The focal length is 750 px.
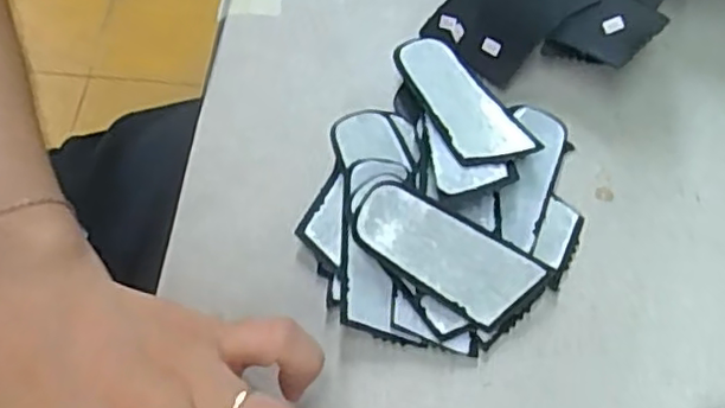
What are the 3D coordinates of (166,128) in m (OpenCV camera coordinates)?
(-0.137, -0.053, 0.542)

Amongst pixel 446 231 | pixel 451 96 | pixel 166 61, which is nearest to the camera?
pixel 446 231

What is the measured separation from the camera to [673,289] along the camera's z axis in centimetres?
28.7

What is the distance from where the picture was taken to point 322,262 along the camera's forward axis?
0.978 ft

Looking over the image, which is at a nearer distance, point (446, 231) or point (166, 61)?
point (446, 231)

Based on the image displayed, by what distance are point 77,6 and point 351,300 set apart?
1.156m

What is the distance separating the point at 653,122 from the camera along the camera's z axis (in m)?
0.314

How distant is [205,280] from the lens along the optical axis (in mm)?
302

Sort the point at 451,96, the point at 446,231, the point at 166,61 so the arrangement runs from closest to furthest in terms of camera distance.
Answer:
the point at 446,231 → the point at 451,96 → the point at 166,61

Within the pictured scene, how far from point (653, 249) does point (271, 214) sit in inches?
6.03

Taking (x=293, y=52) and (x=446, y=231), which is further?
(x=293, y=52)

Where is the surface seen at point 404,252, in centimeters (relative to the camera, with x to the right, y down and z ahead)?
(1.6, 1.8, 28.0)

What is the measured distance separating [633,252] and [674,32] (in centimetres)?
10.4

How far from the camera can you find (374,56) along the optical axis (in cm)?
32.8

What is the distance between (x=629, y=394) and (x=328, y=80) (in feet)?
0.577

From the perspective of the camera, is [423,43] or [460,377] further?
[423,43]

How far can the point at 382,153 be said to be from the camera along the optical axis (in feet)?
1.011

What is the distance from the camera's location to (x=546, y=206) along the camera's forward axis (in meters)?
0.301

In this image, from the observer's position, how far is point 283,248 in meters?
0.304

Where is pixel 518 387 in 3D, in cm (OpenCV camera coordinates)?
(5.8, 6.8, 28.1)

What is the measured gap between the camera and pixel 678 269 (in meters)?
0.290

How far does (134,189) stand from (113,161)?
26 mm

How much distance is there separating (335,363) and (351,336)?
12mm
